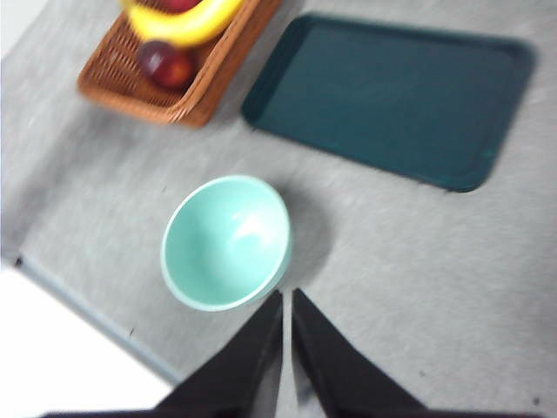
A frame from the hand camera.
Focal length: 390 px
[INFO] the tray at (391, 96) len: 26.8 centimeters.
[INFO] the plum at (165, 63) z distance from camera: 44.0 centimeters.
